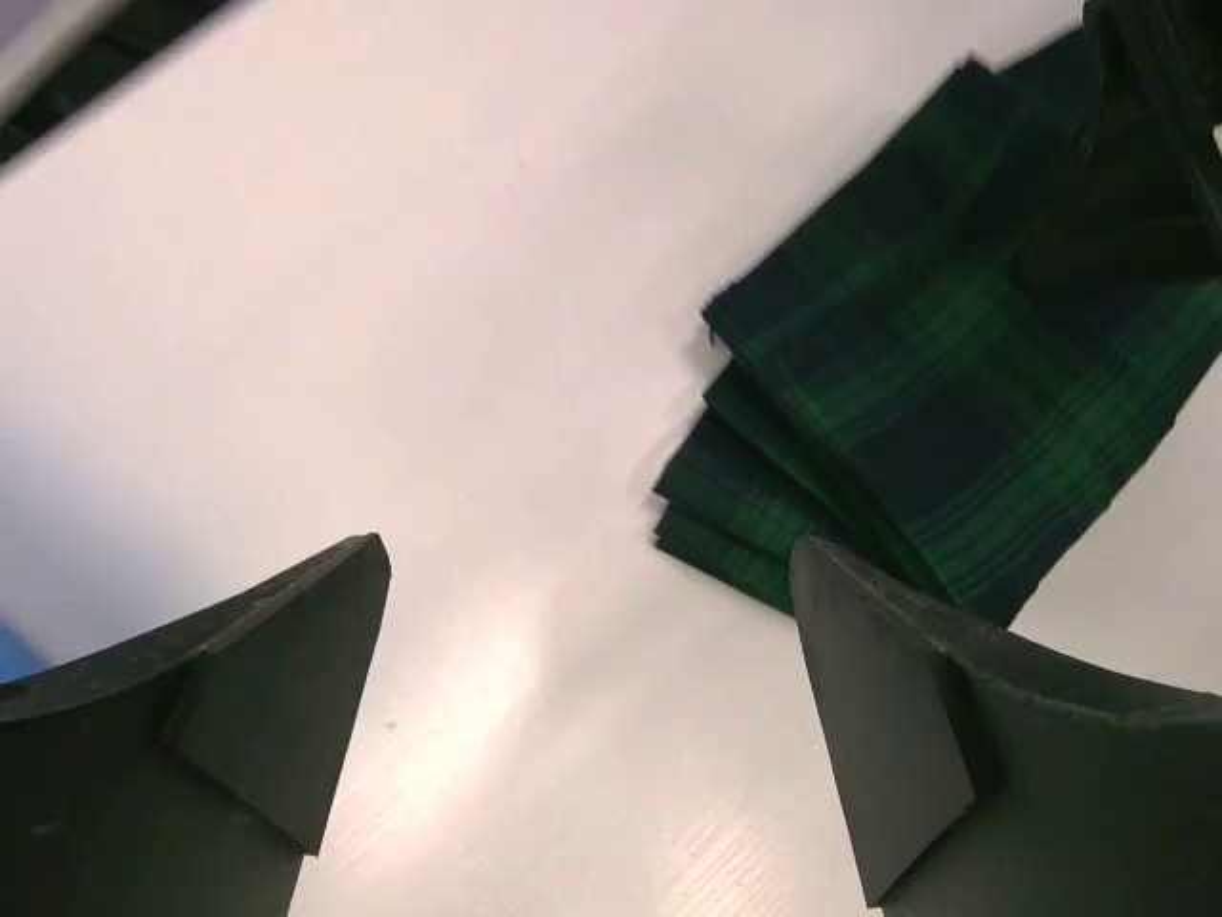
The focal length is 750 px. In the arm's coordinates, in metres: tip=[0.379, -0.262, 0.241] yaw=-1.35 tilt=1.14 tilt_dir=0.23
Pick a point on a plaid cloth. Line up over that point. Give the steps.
Plaid cloth: at (951, 421)
Spot straight below the gripper: (609, 617)
Error right in the picture ~ 0.159 m
Error up in the picture ~ 0.084 m
Picture right, in the arm's axes = (cos(yaw), sin(yaw)) = (cos(-1.35), sin(-1.35)) = (0.219, -0.976)
Picture up, in the arm's axes = (-sin(yaw), cos(yaw)) = (0.976, 0.219)
Move = error right * picture right + error up * picture up = 0.159 * (0.219, -0.976) + 0.084 * (0.976, 0.219) = (0.117, -0.137) m
Goal = tip + move = (0.379, -0.262) + (0.117, -0.137) = (0.496, -0.399) m
Length of the move = sqrt(0.117**2 + (-0.137)**2) = 0.180 m
Lined up before the move (within 0.02 m)? 0.180 >= 0.02, so no
